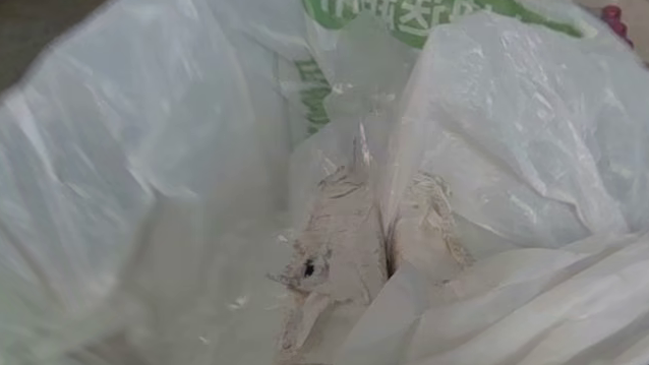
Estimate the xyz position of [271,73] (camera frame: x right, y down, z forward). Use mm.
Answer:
(-19, -37, 229)

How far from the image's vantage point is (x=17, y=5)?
1.858 m

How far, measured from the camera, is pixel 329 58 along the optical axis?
0.219 m

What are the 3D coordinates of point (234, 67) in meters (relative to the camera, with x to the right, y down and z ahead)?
(-0.031, -0.039, 0.227)

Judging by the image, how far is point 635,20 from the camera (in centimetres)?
162.1

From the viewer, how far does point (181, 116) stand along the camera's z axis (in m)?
0.230

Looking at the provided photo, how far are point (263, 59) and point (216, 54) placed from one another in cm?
1.6

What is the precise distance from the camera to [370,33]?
21.4cm

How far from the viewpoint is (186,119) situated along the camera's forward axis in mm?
231

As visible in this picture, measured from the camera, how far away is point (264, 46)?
0.225m

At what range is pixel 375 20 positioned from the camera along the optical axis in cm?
21.2

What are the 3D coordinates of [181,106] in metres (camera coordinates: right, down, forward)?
(-0.049, -0.026, 0.228)

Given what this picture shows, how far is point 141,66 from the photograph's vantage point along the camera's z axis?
22.2 centimetres
